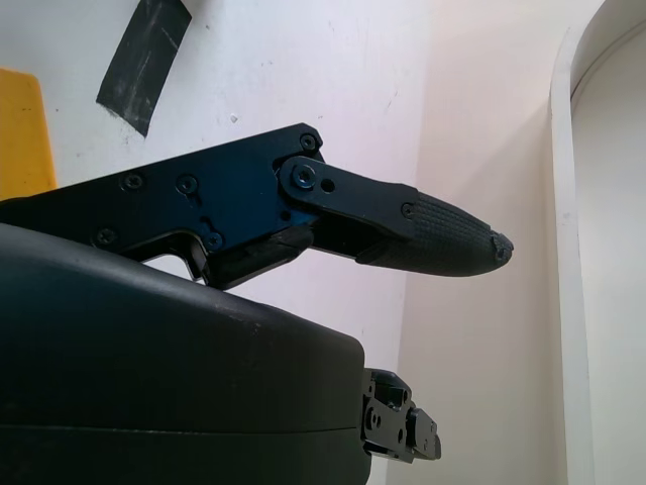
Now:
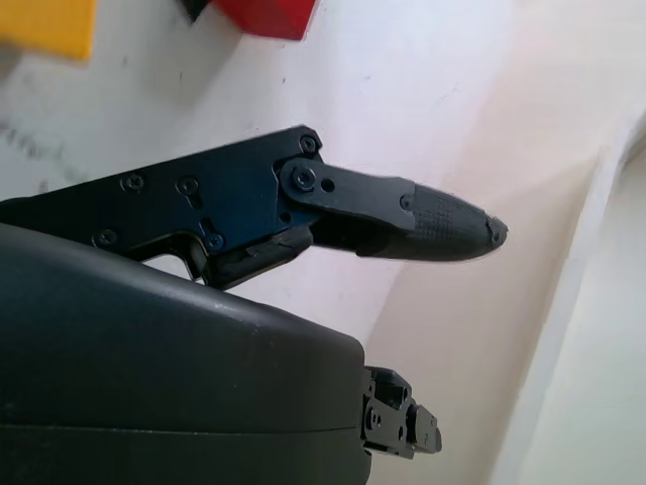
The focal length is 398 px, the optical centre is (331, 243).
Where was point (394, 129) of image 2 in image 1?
[359, 153]
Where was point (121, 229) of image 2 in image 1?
on the gripper
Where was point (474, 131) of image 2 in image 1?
[427, 123]
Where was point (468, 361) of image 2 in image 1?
[509, 346]
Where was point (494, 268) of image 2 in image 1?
hidden
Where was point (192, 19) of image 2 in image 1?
[141, 132]
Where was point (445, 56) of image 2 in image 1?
[379, 66]
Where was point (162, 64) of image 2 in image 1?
hidden
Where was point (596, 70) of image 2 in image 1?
[514, 29]
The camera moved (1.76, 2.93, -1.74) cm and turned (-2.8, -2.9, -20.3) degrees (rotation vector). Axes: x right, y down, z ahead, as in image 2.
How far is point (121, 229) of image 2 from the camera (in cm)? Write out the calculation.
Same point in image 1: it moves with the camera, so can't triangulate
Depth ≈ 7.2 cm
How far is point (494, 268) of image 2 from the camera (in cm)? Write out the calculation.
Same point in image 1: hidden, so can't triangulate
Depth ≈ 57.1 cm
